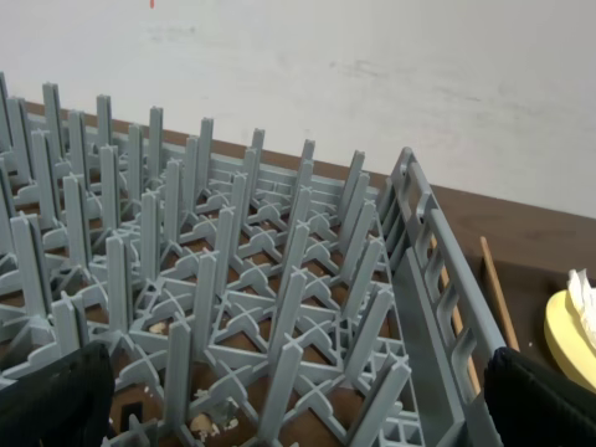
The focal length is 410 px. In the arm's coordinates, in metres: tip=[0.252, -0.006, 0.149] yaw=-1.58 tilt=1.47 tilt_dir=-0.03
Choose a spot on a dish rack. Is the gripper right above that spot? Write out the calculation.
Dish rack: pixel (241, 268)
Going straight down, the gripper lands: below the picture
Offset right in the picture ≈ -0.019 m
Offset up in the picture ≈ 0.214 m
Picture right, in the arm's axes = (cos(yaw), sin(yaw)) = (cos(-1.58), sin(-1.58)) = (-0.009, -1.000)
Picture up, in the arm's axes = (-sin(yaw), cos(yaw)) = (1.000, -0.009)
Move = offset right * picture right + offset up * picture up = -0.019 * (-0.009, -1.000) + 0.214 * (1.000, -0.009) = (0.214, 0.017) m
Goal = tip + move = (0.252, -0.006) + (0.214, 0.017) = (0.466, 0.011) m
Distance to move = sqrt(0.214^2 + 0.017^2) = 0.215 m
Lined up (within 0.02 m)? 0.215 >= 0.02, so no
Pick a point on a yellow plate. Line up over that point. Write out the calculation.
Yellow plate: pixel (577, 359)
Going straight down, the gripper lands: below the picture
Offset right in the picture ≈ 0.285 m
Offset up in the picture ≈ 0.174 m
Picture right, in the arm's axes = (cos(yaw), sin(yaw)) = (cos(-1.58), sin(-1.58)) = (-0.009, -1.000)
Picture up, in the arm's axes = (-sin(yaw), cos(yaw)) = (1.000, -0.009)
Move = offset right * picture right + offset up * picture up = 0.285 * (-0.009, -1.000) + 0.174 * (1.000, -0.009) = (0.171, -0.287) m
Goal = tip + move = (0.252, -0.006) + (0.171, -0.287) = (0.423, -0.293) m
Distance to move = sqrt(0.171^2 + (-0.287)^2) = 0.334 m
Lined up before the move (within 0.02 m)? 0.334 >= 0.02, so no
